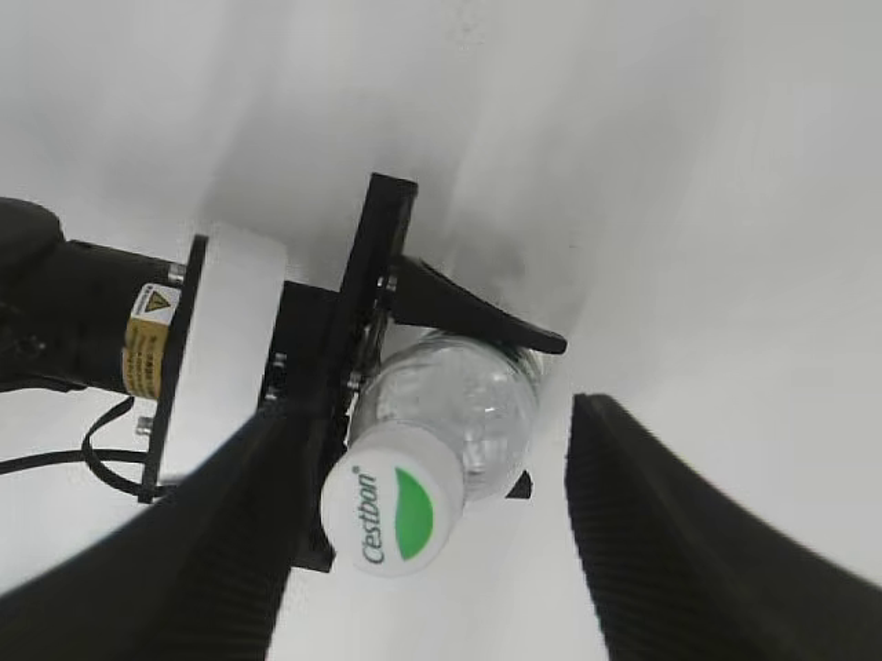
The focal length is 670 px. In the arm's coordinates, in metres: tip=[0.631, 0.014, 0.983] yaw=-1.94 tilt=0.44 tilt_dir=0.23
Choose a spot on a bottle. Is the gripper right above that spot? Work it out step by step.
Bottle: pixel (462, 400)
Going straight down, the gripper lands at: (518, 353)
Gap right in the image ~ -0.012 m
Gap up in the image ~ -0.010 m
Image right, in the arm's axes = (cos(yaw), sin(yaw)) = (cos(-1.94), sin(-1.94)) = (-0.361, -0.933)
Image up, in the arm's axes = (-sin(yaw), cos(yaw)) = (0.933, -0.361)
Move = gap right * image right + gap up * image up = -0.012 * (-0.361, -0.933) + (-0.010) * (0.933, -0.361) = (-0.005, 0.015) m
Target = tip + move = (0.631, 0.014) + (-0.005, 0.015) = (0.626, 0.029) m
Length of the move = sqrt((-0.005)**2 + 0.015**2) = 0.016 m
Lined up (within 0.02 m)? 0.016 < 0.02, so yes
